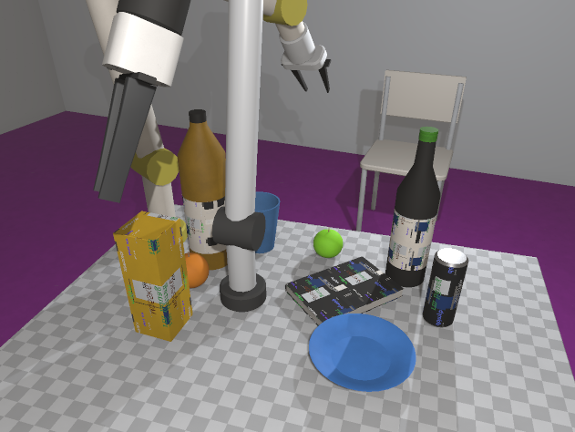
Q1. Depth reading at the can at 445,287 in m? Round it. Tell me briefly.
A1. Roughly 0.75 m.

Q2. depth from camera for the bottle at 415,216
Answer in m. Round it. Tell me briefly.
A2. Somewhere near 0.81 m.

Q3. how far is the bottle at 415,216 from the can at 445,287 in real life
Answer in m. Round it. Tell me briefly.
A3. roughly 0.14 m

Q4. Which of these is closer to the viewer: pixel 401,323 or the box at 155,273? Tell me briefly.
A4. the box at 155,273

